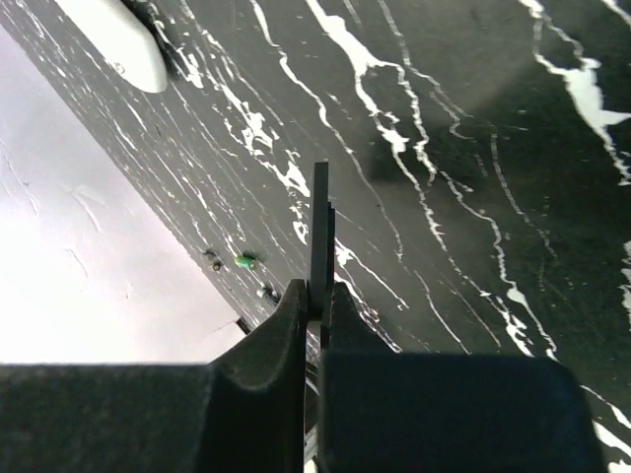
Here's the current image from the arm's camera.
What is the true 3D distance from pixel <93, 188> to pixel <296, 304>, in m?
I get 0.743 m.

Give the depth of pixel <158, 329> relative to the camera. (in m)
The depth is 0.796 m.

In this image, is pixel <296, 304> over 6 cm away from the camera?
Yep

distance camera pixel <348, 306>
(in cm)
11.5 cm.

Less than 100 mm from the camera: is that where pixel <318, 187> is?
Nope

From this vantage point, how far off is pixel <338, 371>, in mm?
Pixel <338, 371> sits about 34 mm away.

